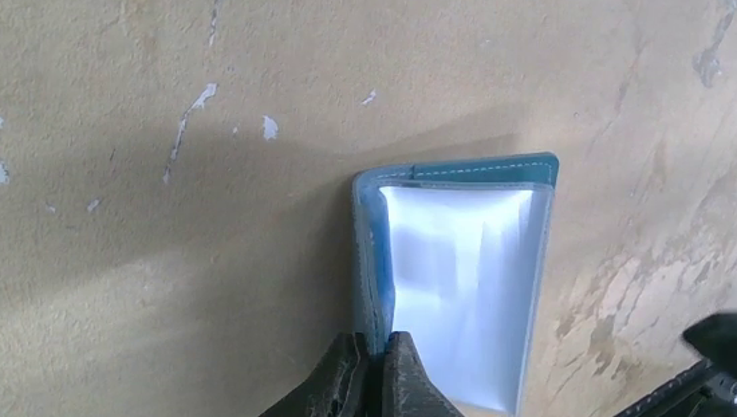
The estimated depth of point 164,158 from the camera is 16.3 cm.
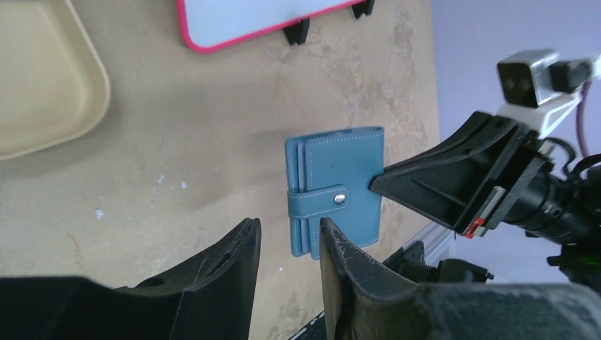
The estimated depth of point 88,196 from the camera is 23.4 cm.
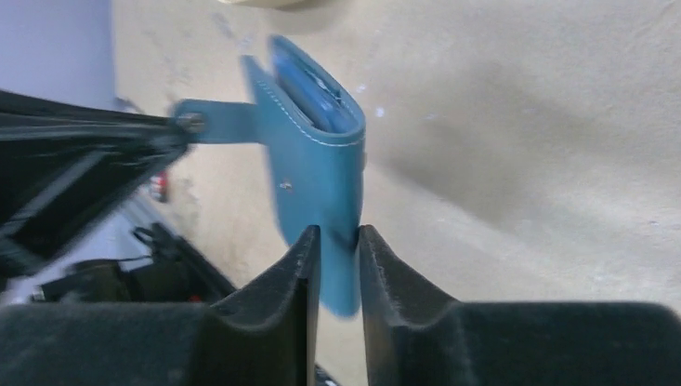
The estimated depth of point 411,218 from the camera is 25.4 cm.
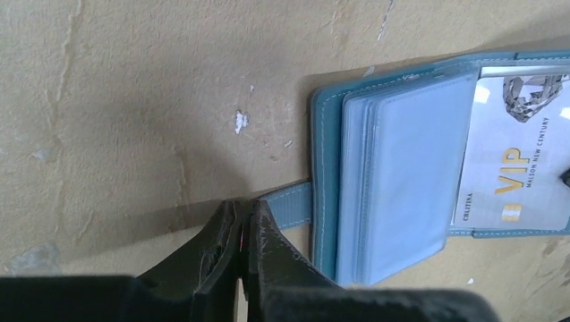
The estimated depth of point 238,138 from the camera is 14.0 cm.
